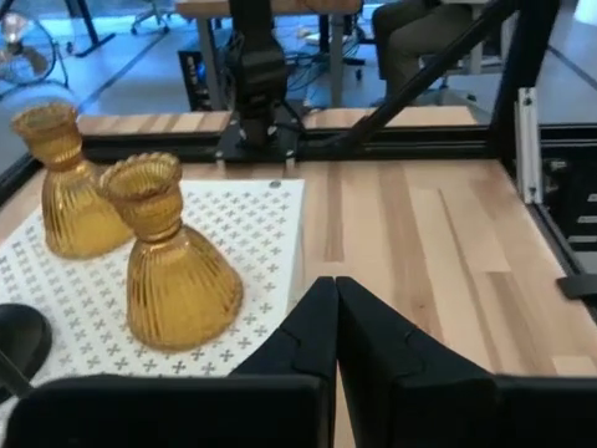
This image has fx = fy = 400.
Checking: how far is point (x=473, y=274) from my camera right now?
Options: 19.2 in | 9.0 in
19.2 in
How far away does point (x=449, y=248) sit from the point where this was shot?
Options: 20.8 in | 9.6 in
20.8 in
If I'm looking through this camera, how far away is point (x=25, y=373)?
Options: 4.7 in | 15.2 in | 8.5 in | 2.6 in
8.5 in
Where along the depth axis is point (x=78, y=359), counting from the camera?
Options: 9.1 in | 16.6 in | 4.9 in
9.1 in
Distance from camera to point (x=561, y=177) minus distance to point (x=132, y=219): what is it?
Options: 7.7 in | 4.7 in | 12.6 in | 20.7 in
20.7 in
